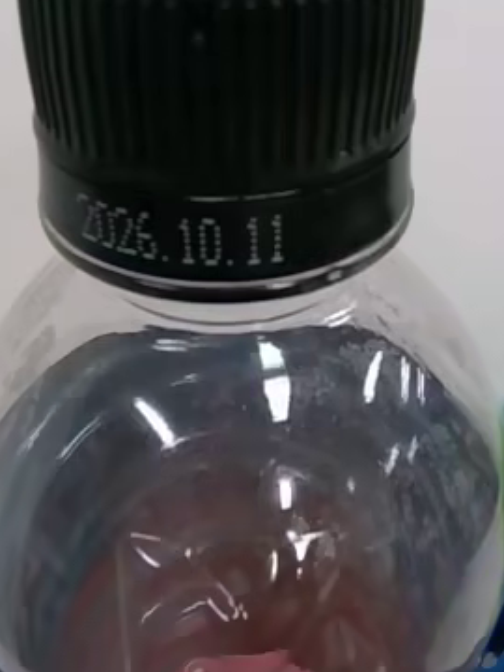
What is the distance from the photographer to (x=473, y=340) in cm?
32.8

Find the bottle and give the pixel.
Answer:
[232, 458]

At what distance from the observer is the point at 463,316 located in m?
0.33

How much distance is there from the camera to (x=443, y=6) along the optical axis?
0.843 feet

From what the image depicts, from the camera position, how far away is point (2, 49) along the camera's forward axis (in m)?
0.22

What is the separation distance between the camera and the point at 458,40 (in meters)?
0.27

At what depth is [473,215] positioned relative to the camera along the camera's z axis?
1.009 ft

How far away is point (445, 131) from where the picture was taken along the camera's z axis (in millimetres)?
283
